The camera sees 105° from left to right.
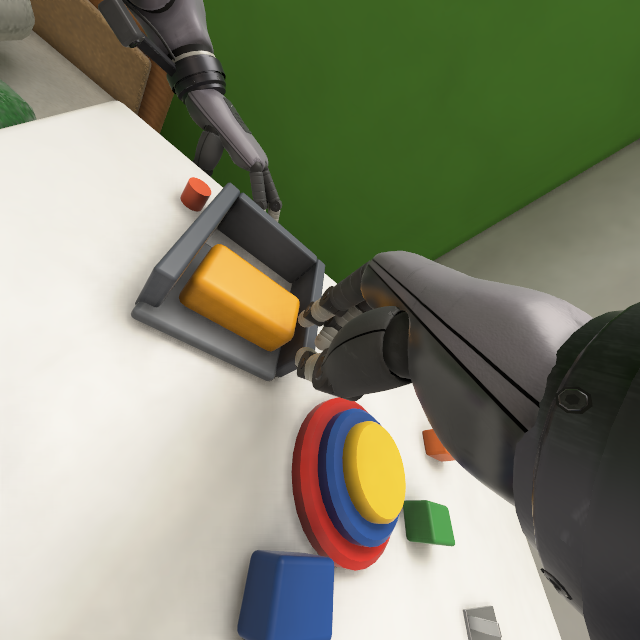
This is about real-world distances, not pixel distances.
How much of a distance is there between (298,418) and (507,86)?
126.1 centimetres

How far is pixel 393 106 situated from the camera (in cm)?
90.1

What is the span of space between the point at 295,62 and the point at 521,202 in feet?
3.558

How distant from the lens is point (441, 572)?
0.281 meters

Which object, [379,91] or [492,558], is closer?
[492,558]

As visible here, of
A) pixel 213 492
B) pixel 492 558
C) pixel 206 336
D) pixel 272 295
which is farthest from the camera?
pixel 492 558

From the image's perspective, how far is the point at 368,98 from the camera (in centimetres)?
89.1

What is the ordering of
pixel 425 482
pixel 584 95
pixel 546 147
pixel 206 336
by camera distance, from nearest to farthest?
pixel 206 336, pixel 425 482, pixel 584 95, pixel 546 147

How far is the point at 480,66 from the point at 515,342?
4.049 feet

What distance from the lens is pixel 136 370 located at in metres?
0.161

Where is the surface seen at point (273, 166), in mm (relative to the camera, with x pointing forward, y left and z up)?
(1084, 205, 677)

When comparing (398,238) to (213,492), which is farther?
(398,238)

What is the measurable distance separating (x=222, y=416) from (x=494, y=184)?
4.507ft

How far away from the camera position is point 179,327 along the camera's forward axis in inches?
7.13

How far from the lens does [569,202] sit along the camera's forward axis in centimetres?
97.7

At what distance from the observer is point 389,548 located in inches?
9.60

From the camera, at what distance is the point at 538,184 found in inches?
41.26

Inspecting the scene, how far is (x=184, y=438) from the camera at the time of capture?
0.537ft

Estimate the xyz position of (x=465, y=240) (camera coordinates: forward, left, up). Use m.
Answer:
(1.264, -0.749, 0.409)

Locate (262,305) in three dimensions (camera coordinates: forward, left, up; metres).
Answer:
(0.204, 0.048, 0.012)

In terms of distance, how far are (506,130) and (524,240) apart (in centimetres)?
42.5

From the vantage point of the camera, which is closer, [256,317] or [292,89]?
[256,317]

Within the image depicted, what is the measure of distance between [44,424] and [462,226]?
1467 mm
